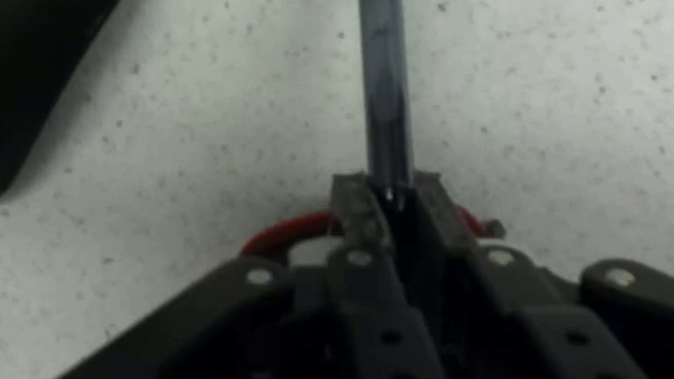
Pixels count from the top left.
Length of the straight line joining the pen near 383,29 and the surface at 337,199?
Approx. 1.7 inches

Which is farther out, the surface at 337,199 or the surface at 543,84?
The surface at 543,84

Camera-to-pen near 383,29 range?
Approx. 6.7 inches

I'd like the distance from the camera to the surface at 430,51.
Approx. 8.1 inches

